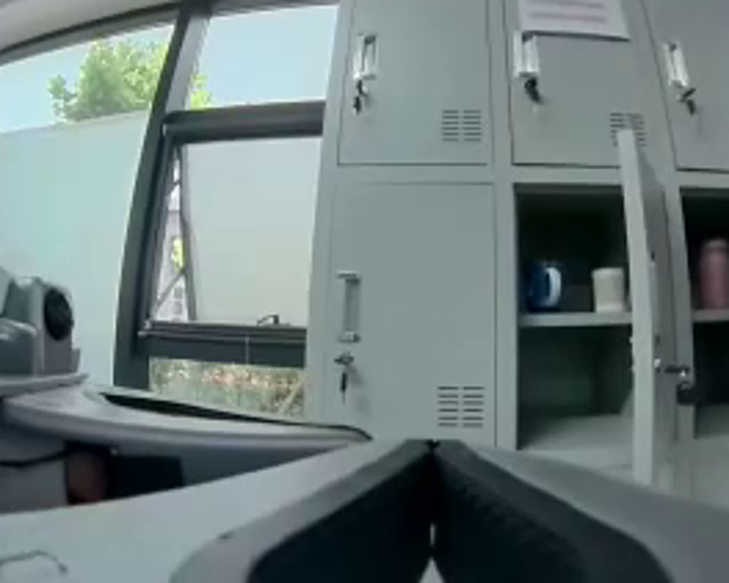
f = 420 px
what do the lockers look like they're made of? painted metal
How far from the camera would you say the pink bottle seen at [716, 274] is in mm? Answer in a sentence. Relative to the camera, the pink bottle seen at [716, 274] sits at a depth of 611 mm.
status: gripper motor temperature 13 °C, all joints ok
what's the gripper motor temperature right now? 13 °C
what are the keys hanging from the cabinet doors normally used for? locking and unlocking the doors
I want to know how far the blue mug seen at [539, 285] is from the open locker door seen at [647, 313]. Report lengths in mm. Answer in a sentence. The distance of the blue mug seen at [539, 285] from the open locker door seen at [647, 313] is about 292 mm.
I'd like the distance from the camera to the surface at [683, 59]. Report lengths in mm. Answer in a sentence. From where the picture was taken, the surface at [683, 59] is about 572 mm away.
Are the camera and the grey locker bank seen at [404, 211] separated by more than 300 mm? yes
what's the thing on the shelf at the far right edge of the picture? a pink bottle
